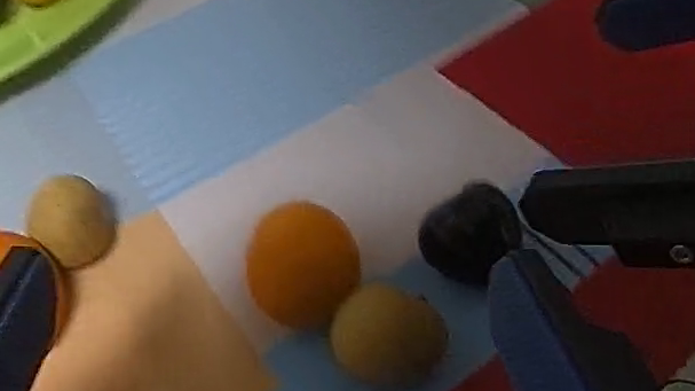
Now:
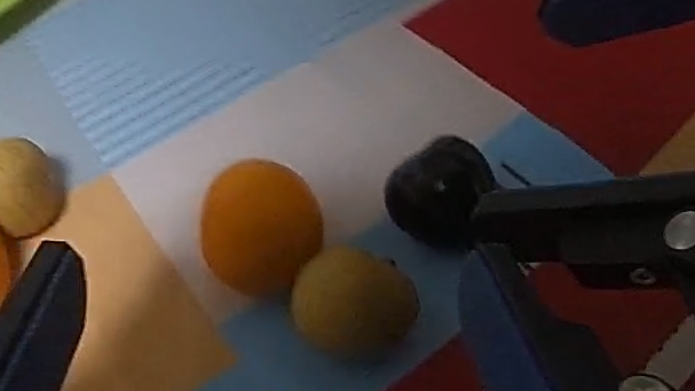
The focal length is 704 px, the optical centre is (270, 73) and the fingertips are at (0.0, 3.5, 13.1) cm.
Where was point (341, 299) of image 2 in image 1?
[376, 333]
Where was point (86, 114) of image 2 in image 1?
[133, 151]
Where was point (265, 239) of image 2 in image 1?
[305, 275]
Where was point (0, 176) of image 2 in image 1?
[56, 211]
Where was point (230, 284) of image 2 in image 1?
[273, 317]
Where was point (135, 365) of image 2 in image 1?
out of view
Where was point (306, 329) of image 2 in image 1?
[344, 360]
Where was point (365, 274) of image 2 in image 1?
[399, 310]
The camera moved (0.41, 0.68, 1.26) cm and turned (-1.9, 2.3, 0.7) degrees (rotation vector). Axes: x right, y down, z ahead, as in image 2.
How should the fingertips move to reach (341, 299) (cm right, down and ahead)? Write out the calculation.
Match in image 1: (376, 333)
Lens distortion: too large to triangulate
Depth by eye ≈ 14.3 cm
Right of the camera ≈ 1.5 cm
Down from the camera ≈ 4.8 cm
From the fingertips = (right, down, depth) − fingertips = (1.5, 4.8, 14.3) − (0.0, 3.5, 13.1) = (1.5, 1.3, 1.2) cm
Between the fingers? maybe
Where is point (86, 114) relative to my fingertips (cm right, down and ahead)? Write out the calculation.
Match in image 1: (133, 151)
Lens distortion: too large to triangulate
Depth by eye ≈ 23.5 cm
Right of the camera ≈ -6.3 cm
Down from the camera ≈ 1.4 cm
From the fingertips = (right, down, depth) − fingertips = (-6.3, 1.4, 23.5) − (0.0, 3.5, 13.1) = (-6.3, -2.1, 10.4) cm
Between the fingers? no
